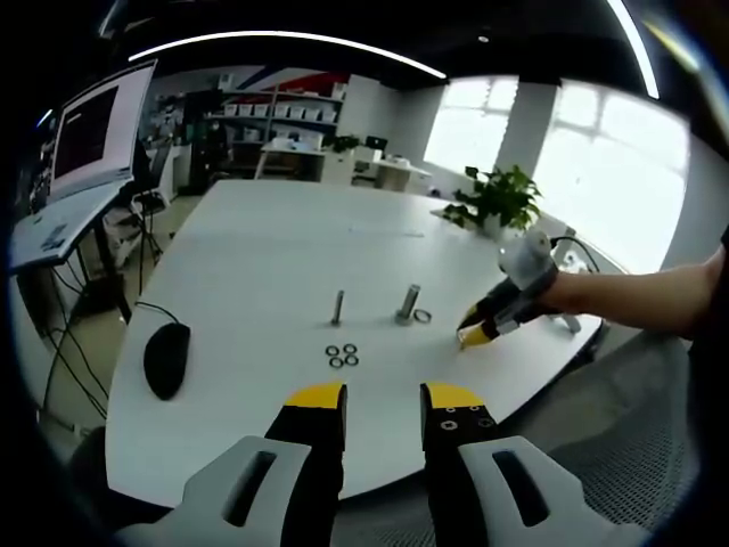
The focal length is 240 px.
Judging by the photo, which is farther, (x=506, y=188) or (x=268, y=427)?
(x=506, y=188)

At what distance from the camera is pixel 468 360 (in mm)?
351

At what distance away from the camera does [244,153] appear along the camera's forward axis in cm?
426.1

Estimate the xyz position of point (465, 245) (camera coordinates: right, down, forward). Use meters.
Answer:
(0.304, -0.114, 0.815)

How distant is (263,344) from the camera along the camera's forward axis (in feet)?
0.939

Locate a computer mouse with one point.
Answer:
[166,360]

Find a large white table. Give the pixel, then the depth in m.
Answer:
(285,239), 0.544 m

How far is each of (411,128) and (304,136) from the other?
238.0cm

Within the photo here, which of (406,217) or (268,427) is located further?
(406,217)

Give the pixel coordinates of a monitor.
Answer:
(100, 128)

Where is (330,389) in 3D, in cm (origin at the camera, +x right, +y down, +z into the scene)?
(-2.2, 4.9, 9.7)

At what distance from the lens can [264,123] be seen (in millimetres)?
4097

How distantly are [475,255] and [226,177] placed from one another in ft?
15.536

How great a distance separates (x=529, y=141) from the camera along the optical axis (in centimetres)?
218.2

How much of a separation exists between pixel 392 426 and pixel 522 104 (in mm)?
3595

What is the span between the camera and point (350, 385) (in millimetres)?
272

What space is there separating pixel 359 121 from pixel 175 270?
5686mm

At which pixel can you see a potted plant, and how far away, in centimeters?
(499,203), 91.0 centimeters

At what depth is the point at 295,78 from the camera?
3.755 meters

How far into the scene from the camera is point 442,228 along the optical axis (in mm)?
919

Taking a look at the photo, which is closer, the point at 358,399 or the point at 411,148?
the point at 358,399
